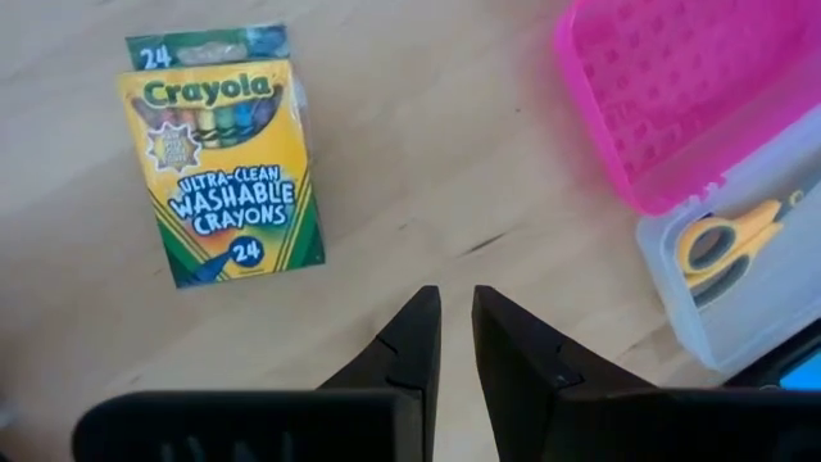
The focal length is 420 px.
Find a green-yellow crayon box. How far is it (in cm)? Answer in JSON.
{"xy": [225, 154], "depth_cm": 18.4}
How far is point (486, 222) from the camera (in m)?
0.26
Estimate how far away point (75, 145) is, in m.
0.19
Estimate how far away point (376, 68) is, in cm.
21.7
